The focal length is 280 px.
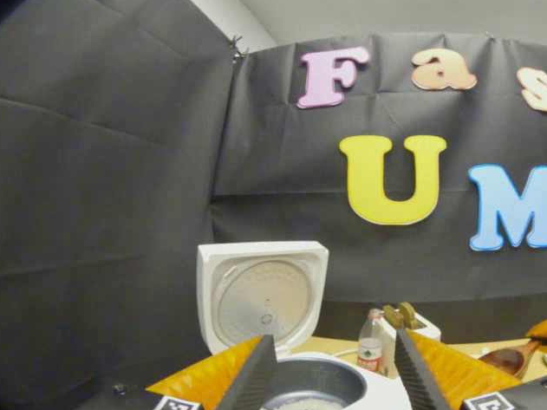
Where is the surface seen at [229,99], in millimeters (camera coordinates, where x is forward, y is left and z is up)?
(1311, 248, 604)

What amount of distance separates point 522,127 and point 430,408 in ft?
3.718

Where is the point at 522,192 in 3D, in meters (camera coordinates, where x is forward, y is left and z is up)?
(0.660, -0.834, 0.060)

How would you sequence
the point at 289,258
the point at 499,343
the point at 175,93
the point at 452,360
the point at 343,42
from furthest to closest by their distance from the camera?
the point at 343,42
the point at 175,93
the point at 499,343
the point at 289,258
the point at 452,360

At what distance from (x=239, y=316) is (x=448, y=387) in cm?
47.8

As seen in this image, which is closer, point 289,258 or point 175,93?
point 289,258

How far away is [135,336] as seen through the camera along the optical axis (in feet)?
2.364

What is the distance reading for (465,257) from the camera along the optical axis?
0.729 meters

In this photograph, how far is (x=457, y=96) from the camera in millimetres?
820

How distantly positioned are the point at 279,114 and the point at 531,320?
139.6 cm

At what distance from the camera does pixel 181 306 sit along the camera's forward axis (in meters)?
0.948

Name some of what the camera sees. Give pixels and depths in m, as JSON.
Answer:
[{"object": "bottle", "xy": [369, 343], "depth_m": 0.602}]

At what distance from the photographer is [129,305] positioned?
0.736 meters

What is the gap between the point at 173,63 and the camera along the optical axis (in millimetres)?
934

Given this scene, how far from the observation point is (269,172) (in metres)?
1.101

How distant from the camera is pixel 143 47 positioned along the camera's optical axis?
761 mm

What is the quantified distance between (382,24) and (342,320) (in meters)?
2.992

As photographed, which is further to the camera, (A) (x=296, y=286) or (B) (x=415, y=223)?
(B) (x=415, y=223)
